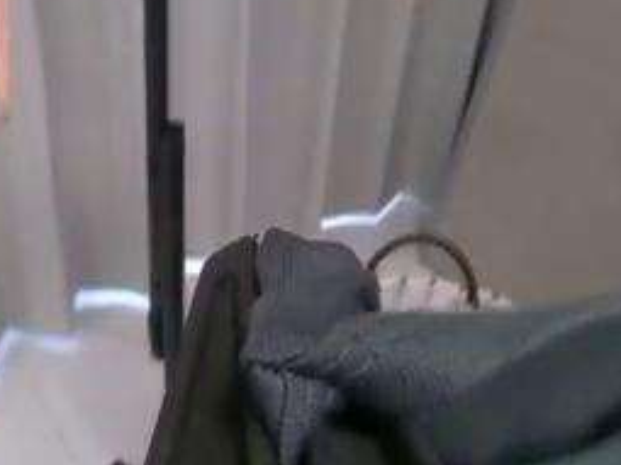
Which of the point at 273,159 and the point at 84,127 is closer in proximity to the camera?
the point at 84,127

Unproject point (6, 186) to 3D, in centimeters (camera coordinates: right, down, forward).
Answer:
(-52.8, -8.1, 132.1)

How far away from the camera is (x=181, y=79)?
4.848 ft

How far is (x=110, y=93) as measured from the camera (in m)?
1.371

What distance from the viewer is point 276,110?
161.6 centimetres

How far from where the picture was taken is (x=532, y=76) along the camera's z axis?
1598 millimetres

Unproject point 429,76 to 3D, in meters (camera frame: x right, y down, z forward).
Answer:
(0.263, -0.349, 1.871)

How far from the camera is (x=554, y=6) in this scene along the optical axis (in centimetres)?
153.6

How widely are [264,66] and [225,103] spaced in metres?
0.101

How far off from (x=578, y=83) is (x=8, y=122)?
101.1 cm

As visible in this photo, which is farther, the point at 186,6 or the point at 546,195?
the point at 546,195

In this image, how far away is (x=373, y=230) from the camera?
6.385ft

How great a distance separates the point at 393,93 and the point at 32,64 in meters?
0.848

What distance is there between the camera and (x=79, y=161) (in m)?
1.389

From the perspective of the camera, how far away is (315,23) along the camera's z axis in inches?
61.24

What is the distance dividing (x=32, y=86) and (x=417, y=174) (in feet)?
3.451

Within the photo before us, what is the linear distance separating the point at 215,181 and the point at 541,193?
64.2 centimetres

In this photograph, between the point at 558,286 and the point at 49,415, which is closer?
the point at 49,415

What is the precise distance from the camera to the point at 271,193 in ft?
5.687

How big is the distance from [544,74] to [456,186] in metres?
0.310

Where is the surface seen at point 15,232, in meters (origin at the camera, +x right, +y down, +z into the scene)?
(-0.533, -0.001, 1.376)
